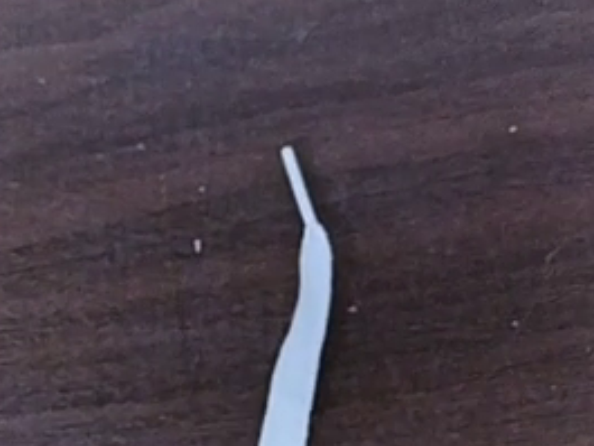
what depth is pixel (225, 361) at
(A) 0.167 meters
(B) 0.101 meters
(A)
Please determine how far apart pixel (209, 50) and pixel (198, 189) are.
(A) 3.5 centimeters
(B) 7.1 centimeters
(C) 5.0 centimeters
(A)
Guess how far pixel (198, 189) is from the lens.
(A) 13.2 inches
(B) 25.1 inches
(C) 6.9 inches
(C)
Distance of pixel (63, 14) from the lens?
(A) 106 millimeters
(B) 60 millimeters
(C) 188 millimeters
(C)
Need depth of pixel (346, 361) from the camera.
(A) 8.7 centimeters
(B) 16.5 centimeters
(B)
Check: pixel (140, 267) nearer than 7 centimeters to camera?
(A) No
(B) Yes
(A)
